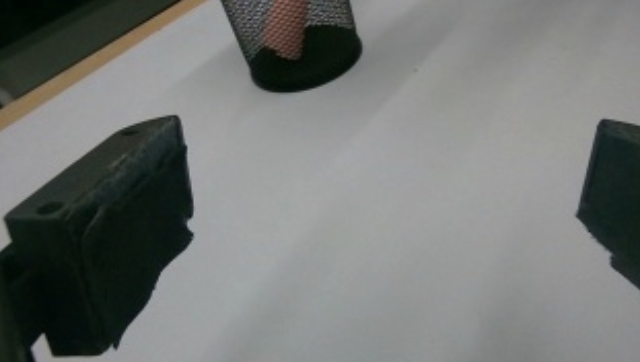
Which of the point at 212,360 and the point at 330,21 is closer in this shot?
the point at 212,360

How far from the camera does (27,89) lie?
158.0cm

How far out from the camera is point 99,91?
379mm

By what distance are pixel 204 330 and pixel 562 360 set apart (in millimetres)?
134

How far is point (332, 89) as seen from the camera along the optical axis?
290 millimetres

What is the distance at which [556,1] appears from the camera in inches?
11.72

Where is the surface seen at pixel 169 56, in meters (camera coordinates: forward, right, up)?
(0.397, -0.131, 0.110)

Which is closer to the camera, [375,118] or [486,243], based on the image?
[486,243]

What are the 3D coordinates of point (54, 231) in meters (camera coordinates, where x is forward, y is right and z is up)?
(0.068, -0.038, -0.007)

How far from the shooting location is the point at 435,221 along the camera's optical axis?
196 millimetres

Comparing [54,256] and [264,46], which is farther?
[264,46]

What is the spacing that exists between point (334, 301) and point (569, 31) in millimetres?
228

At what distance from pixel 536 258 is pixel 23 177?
316 mm

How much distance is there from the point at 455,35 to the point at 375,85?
7.3cm

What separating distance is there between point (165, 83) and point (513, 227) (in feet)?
0.94

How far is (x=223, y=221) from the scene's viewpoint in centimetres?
23.1

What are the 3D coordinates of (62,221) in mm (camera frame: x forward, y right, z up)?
(68, -37, -6)

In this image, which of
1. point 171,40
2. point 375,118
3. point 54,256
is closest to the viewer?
point 54,256

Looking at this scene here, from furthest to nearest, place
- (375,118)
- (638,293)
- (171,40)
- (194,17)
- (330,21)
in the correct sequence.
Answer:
(194,17), (171,40), (330,21), (375,118), (638,293)

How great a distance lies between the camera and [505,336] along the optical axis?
15.3 centimetres

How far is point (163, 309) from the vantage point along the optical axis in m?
0.20

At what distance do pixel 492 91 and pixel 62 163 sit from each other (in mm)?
281

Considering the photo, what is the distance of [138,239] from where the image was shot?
8.4 cm
